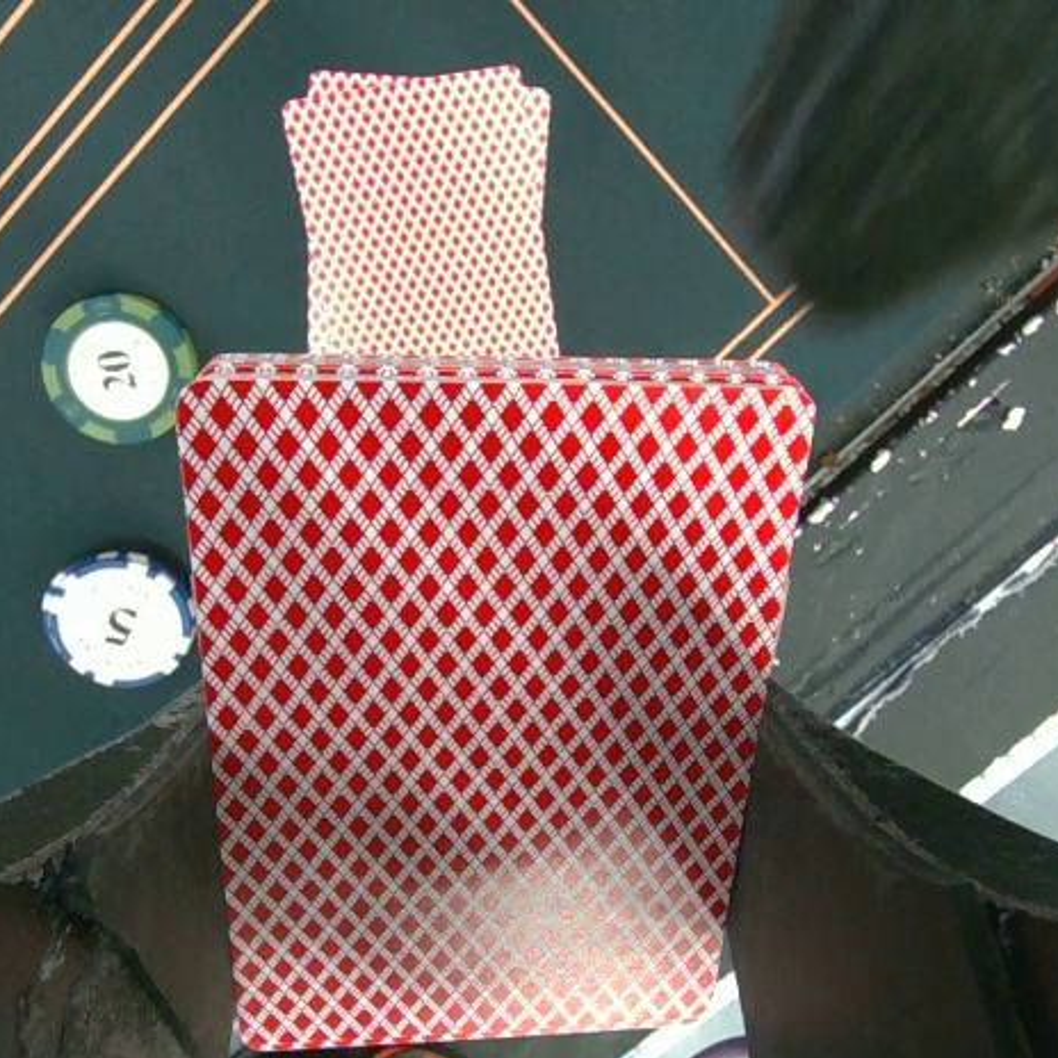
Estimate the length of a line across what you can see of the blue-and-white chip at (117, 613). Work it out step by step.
True size ~ 4.1 cm
Edge pixels: (117, 552), (117, 687)
Apparent size = 687 - 552 = 135 px
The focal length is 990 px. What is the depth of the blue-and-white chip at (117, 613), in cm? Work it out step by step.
Distance = focal length * true size / apparent size = 990 * 4.1 / 135 = 30.1 cm
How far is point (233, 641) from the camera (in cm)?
10.4
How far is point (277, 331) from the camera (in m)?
0.27
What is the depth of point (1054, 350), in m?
0.30
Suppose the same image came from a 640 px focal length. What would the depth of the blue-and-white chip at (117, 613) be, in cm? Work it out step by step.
Distance = focal length * true size / apparent size = 640 * 4.1 / 135 = 19.4 cm
